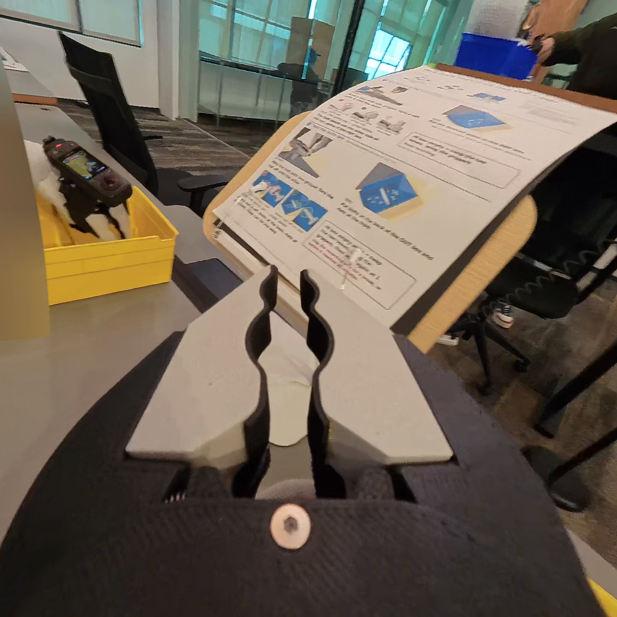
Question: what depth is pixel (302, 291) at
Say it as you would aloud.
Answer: five inches

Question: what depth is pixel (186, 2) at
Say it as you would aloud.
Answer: one hundred fifty-nine inches

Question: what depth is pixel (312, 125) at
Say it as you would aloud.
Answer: seventeen inches

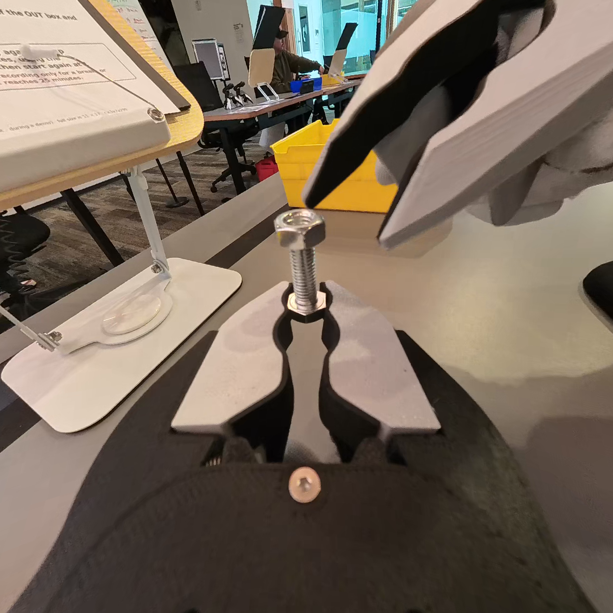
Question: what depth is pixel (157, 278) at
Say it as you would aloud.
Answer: fourteen inches

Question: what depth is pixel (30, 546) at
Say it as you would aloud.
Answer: six inches

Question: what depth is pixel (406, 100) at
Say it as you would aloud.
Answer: four inches

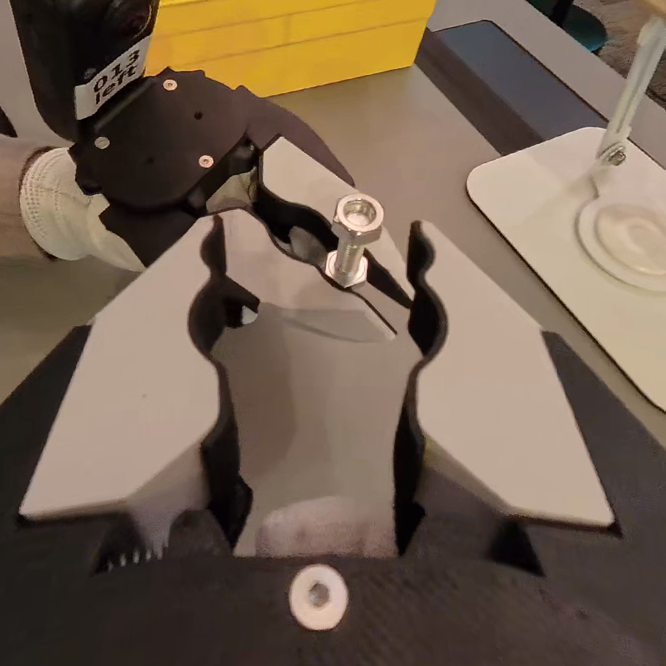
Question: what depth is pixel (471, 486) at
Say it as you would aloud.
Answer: three inches

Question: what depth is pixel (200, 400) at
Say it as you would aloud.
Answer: three inches

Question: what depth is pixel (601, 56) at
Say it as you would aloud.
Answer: sixty-six inches

